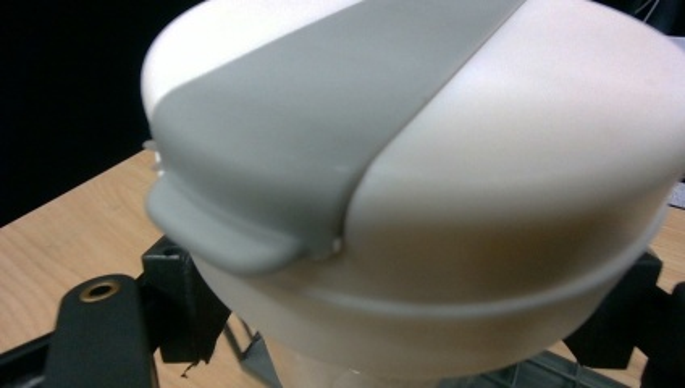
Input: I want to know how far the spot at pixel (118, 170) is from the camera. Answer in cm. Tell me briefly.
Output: The estimated depth of the spot at pixel (118, 170) from the camera is 44.9 cm.
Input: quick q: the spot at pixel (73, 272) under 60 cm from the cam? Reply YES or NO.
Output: YES
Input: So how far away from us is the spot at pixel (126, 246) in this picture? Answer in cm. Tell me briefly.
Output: In camera coordinates, the spot at pixel (126, 246) has a depth of 34.2 cm.
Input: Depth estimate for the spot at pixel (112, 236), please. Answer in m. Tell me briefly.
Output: The spot at pixel (112, 236) lies at roughly 0.354 m from the camera.
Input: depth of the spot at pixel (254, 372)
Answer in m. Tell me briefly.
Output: From where the picture was taken, the spot at pixel (254, 372) is about 0.233 m away.
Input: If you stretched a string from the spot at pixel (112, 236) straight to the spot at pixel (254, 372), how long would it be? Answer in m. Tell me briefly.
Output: Straight-line distance, the spot at pixel (112, 236) to the spot at pixel (254, 372): 0.225 m.
